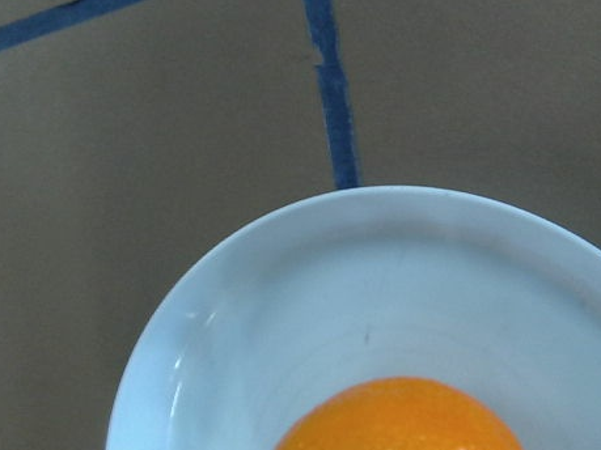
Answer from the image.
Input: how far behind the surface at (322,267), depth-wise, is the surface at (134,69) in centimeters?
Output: 3.8 centimetres
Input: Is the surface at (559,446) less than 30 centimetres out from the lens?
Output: yes
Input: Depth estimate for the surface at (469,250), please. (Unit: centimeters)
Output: 17.2 centimetres
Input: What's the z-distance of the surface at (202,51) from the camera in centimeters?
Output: 21.8 centimetres
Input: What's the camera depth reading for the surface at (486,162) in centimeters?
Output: 18.0 centimetres
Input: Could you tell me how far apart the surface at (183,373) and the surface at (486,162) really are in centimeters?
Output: 12.1 centimetres
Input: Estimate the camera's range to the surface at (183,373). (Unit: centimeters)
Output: 20.9 centimetres
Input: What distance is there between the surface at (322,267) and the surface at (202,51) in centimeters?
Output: 9.1 centimetres
